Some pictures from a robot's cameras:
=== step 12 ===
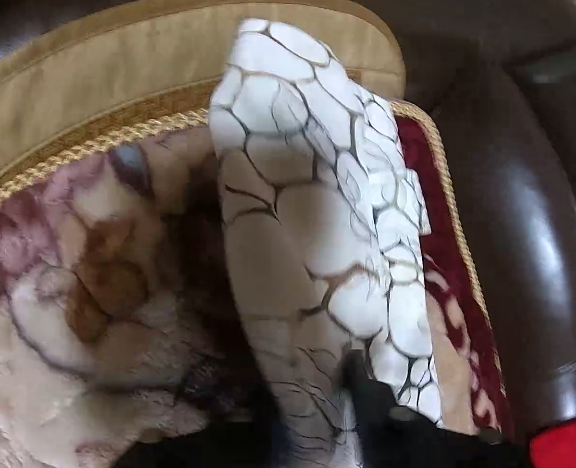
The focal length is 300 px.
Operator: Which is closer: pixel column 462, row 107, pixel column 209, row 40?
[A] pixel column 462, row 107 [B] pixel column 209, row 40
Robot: B
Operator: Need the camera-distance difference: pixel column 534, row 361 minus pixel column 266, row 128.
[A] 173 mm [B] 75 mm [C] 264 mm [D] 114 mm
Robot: A
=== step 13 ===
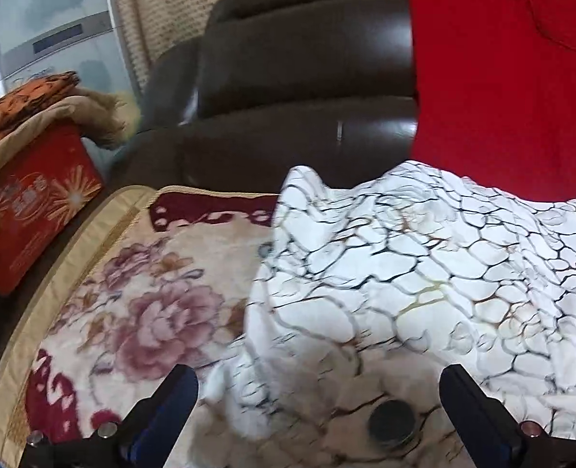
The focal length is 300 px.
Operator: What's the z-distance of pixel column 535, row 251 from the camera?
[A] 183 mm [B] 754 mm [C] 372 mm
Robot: A
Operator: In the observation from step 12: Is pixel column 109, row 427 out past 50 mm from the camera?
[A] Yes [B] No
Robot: A
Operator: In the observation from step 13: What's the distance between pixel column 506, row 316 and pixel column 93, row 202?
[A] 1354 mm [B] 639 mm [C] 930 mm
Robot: B
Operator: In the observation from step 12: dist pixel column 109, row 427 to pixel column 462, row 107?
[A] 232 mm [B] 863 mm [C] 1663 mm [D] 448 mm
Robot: D
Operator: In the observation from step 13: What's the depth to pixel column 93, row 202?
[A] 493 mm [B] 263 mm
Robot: A
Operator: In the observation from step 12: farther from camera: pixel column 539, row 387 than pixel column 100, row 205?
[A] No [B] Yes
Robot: B
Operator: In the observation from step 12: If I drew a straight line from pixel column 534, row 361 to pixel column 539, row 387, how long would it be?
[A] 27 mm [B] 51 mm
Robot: B
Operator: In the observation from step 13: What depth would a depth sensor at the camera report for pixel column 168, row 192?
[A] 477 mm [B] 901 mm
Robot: A
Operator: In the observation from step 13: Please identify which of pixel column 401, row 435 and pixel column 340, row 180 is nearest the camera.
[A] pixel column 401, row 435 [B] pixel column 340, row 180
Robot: A
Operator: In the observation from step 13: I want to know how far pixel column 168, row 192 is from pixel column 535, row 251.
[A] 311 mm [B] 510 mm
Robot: B
